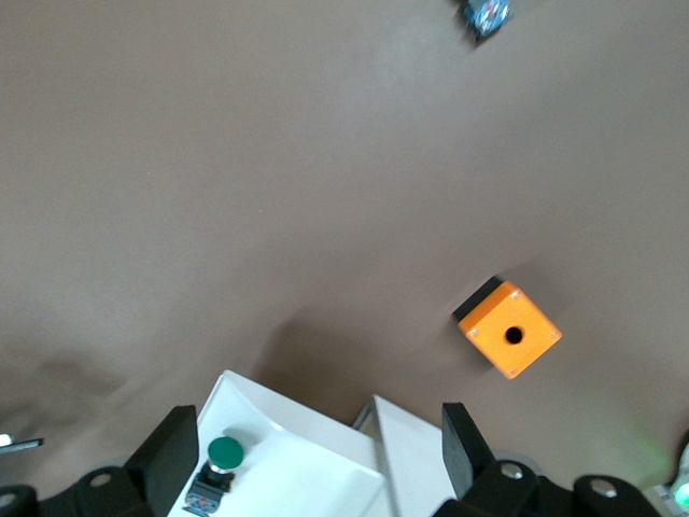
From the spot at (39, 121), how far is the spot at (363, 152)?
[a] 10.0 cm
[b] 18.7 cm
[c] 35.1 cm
[c] 35.1 cm
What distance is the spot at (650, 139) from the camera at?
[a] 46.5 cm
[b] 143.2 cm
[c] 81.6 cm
[a] 46.5 cm
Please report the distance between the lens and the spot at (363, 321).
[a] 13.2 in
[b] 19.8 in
[b] 19.8 in
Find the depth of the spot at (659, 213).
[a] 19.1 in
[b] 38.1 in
[a] 19.1 in
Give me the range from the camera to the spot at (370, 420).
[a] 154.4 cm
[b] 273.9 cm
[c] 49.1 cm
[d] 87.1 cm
[c] 49.1 cm
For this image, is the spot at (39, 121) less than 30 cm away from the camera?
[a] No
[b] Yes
[a] No
